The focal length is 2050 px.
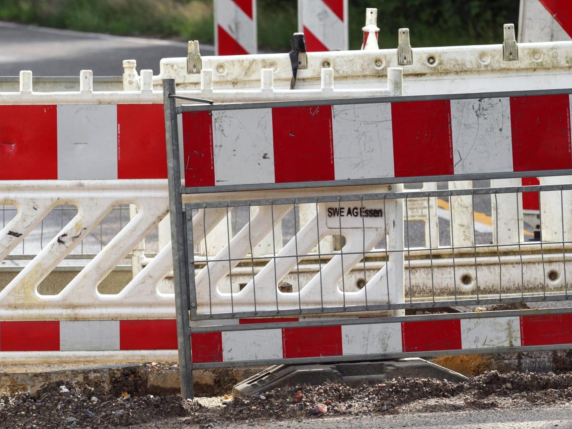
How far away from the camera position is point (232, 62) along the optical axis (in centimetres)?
1047

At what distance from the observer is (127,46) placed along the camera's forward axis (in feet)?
130

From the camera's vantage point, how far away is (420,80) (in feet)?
35.2

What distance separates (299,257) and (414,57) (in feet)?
6.94

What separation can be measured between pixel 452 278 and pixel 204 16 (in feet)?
109

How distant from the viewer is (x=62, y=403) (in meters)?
8.16

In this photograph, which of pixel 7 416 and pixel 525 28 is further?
pixel 525 28

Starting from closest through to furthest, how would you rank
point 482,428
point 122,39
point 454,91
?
point 482,428, point 454,91, point 122,39

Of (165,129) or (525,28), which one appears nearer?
(165,129)

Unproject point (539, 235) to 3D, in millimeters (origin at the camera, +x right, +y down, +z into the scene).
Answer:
(1483, 123, 12036)

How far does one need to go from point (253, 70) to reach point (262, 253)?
3.33 ft

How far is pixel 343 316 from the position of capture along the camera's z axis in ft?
29.1

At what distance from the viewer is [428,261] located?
34.1ft

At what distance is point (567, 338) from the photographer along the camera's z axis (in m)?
8.35

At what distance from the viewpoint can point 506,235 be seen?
10.8m

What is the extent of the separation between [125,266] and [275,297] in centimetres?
232

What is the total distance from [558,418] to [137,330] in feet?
6.42

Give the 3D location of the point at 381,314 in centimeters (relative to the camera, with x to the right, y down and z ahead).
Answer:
(40, 42, 872)

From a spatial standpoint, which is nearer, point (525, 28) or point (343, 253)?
point (343, 253)

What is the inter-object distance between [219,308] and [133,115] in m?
0.86

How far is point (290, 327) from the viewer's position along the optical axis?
8.19 m

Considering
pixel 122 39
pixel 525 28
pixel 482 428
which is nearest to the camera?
pixel 482 428

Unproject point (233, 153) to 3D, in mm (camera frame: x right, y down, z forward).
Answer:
(-206, -237, 8038)
